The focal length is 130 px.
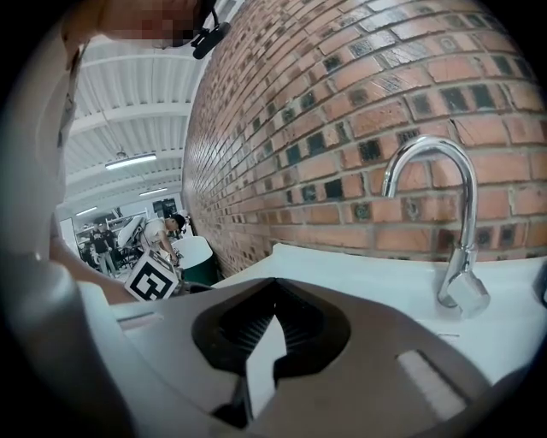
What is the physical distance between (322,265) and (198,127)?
1595 mm

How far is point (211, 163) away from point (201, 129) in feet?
1.55

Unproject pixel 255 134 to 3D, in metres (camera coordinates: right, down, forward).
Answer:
(-0.077, -0.320, 0.452)

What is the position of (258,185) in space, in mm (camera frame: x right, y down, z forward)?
(-67, -128, 517)

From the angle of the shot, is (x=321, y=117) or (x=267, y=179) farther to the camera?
(x=267, y=179)

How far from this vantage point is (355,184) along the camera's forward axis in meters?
0.25

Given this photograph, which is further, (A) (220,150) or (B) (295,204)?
(A) (220,150)

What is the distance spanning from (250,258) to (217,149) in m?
0.75

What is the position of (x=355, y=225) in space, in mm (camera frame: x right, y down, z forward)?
(186, 21, 271)

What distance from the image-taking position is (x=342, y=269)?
0.958ft

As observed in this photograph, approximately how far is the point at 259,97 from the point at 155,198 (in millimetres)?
5383

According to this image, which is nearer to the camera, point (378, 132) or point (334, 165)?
point (378, 132)

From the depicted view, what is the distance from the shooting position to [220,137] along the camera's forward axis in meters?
0.70

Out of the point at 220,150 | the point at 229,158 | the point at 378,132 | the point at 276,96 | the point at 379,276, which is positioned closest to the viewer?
the point at 378,132

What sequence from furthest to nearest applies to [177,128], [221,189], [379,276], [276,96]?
[177,128] → [221,189] → [276,96] → [379,276]

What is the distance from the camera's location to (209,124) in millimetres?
801

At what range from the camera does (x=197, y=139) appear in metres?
1.18

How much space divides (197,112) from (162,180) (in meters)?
3.83

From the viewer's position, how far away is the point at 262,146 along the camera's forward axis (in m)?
0.44

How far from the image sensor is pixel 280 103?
32.4cm

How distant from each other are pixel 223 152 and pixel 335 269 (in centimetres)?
80.9

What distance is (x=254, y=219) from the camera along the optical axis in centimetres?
61.0

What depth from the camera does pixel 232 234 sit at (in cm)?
92.1
